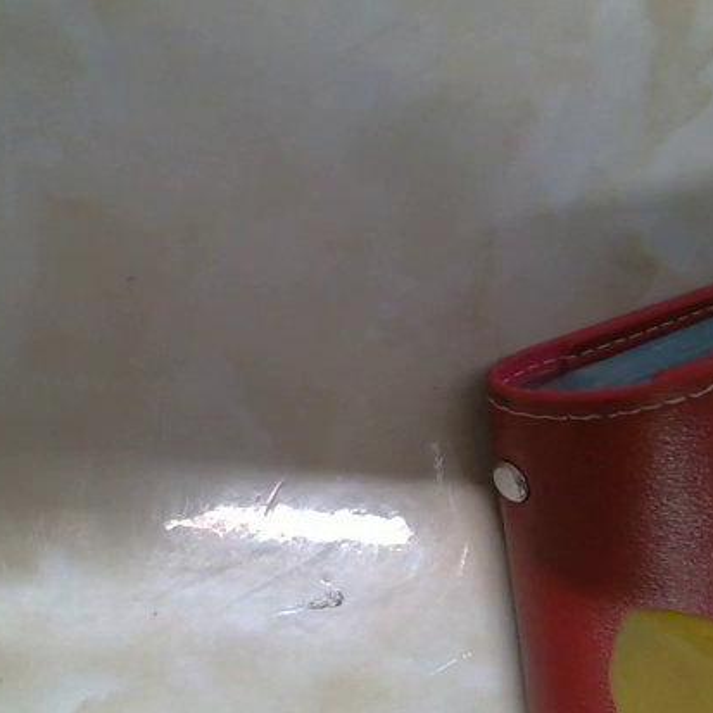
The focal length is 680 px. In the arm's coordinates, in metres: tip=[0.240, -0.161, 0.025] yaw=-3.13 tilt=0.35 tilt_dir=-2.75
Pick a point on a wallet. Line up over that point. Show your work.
Wallet: at (663, 435)
Spot straight below the gripper: (246, 580)
Error right in the picture: about 0.051 m
Error up in the picture: about 0.027 m
Picture right, in the arm's axes = (cos(yaw), sin(yaw)) = (cos(-3.13), sin(-3.13)) = (-1.000, -0.012)
Picture up, in the arm's axes = (-sin(yaw), cos(yaw)) = (0.012, -1.000)
Move = error right * picture right + error up * picture up = 0.051 * (-1.000, -0.012) + 0.027 * (0.012, -1.000) = (-0.051, -0.028) m
Goal = tip + move = (0.240, -0.161) + (-0.051, -0.028) = (0.189, -0.189) m
Length of the move = sqrt((-0.051)^2 + (-0.028)^2) = 0.058 m
Lined up already (within 0.02 m)? 0.058 >= 0.02, so no
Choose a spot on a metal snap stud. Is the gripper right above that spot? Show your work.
Metal snap stud: at (510, 480)
Spot straight below the gripper: (246, 580)
Error right in the picture: about 0.038 m
Error up in the picture: about 0.017 m
Picture right, in the arm's axes = (cos(yaw), sin(yaw)) = (cos(-3.13), sin(-3.13)) = (-1.000, -0.012)
Picture up, in the arm's axes = (-sin(yaw), cos(yaw)) = (0.012, -1.000)
Move = error right * picture right + error up * picture up = 0.038 * (-1.000, -0.012) + 0.017 * (0.012, -1.000) = (-0.038, -0.017) m
Goal = tip + move = (0.240, -0.161) + (-0.038, -0.017) = (0.202, -0.178) m
Length of the move = sqrt((-0.038)^2 + (-0.017)^2) = 0.042 m
Lined up (within 0.02 m)? 0.042 >= 0.02, so no
